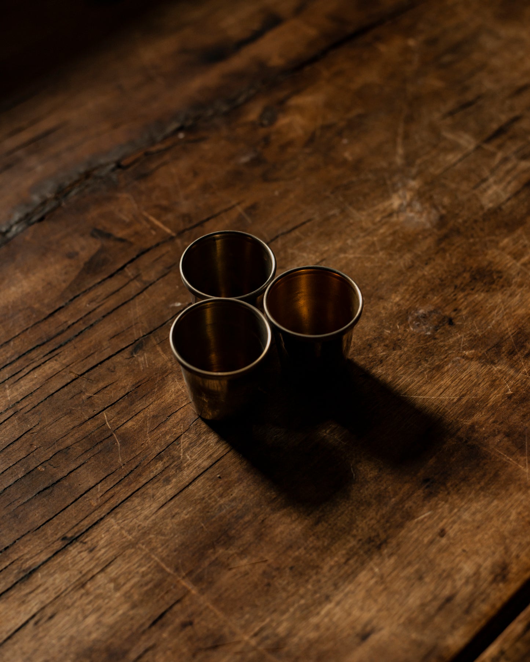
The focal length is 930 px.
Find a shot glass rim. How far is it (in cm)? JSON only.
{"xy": [229, 372], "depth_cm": 38.1}
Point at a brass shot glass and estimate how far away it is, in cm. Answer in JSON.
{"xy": [220, 354], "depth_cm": 39.8}
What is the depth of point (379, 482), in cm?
36.5
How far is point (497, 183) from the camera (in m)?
0.481
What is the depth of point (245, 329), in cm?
38.1
